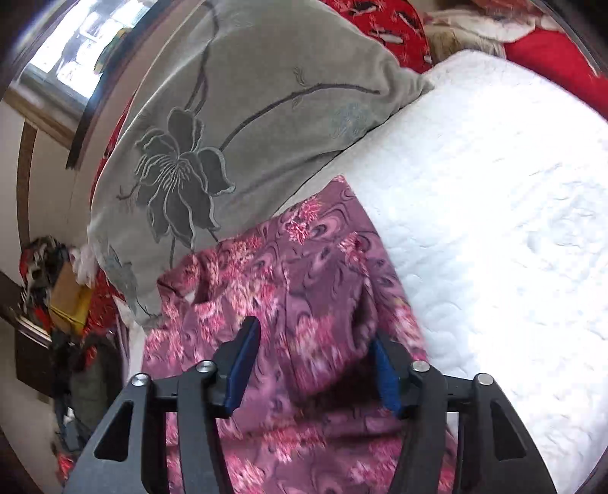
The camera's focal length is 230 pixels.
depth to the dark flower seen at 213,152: 22.4 cm
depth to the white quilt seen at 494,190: 11.3 cm
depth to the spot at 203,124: 20.6 cm
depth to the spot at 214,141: 21.7 cm
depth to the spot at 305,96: 19.1 cm
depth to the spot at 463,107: 15.3 cm
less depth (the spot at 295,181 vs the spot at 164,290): the spot at 295,181
